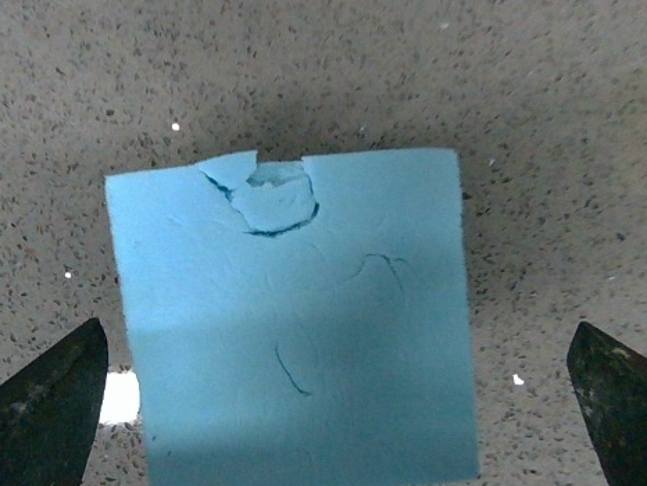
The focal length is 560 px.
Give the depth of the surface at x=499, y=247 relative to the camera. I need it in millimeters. 222
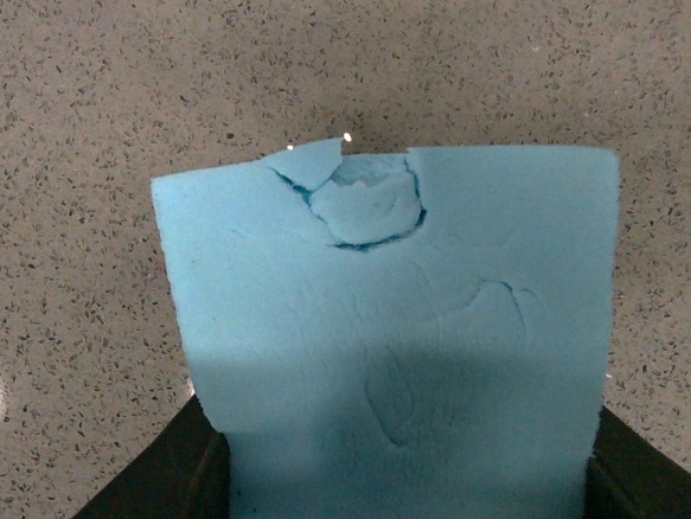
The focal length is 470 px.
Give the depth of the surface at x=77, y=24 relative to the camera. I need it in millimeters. 192
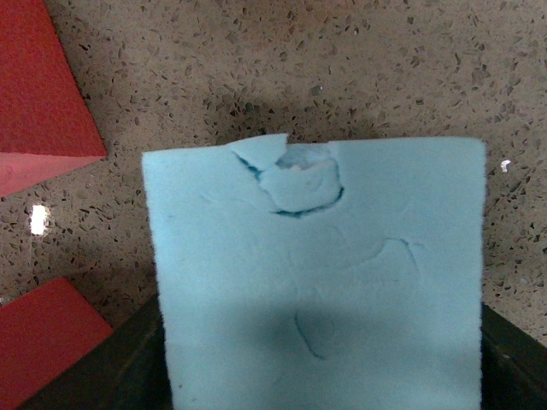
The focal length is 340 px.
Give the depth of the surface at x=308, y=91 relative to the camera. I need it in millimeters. 113
